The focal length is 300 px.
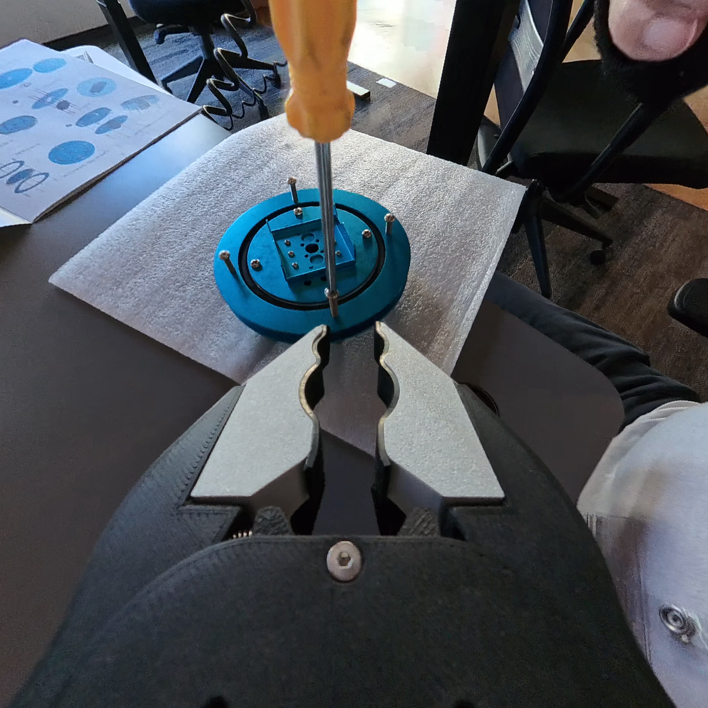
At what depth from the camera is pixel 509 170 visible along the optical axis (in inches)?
33.52

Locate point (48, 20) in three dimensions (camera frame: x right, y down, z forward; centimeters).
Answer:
(-198.5, -217.0, 193.2)

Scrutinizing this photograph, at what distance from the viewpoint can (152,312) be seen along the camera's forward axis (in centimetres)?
20.1

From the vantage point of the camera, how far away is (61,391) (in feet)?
0.58

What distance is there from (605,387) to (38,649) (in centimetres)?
30.1

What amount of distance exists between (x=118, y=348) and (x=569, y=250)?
1.49 metres

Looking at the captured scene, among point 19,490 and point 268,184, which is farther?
point 268,184

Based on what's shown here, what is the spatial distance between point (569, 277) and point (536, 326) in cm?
105.3

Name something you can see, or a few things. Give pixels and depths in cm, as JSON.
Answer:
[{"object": "white foam sheet", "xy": [172, 245], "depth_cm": 22.9}, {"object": "blue square bracket", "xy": [306, 249], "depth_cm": 17.9}, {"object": "screwdriver", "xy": [318, 76], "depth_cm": 6.5}, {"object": "blue round plate", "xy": [268, 298], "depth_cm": 16.8}, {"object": "dark table", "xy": [76, 383], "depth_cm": 18.0}]

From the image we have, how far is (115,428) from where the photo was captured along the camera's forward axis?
0.549ft

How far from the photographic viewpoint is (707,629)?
0.369 ft

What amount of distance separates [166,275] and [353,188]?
16.8 centimetres

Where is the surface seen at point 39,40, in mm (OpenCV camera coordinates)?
(-2072, -2064, 1958)

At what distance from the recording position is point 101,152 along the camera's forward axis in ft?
0.95

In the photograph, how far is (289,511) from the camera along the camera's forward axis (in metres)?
0.07

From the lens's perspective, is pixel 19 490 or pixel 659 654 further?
pixel 19 490

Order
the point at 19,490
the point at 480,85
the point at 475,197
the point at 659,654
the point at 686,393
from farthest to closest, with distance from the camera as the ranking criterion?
the point at 480,85, the point at 686,393, the point at 475,197, the point at 19,490, the point at 659,654

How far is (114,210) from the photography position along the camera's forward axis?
25.4 cm
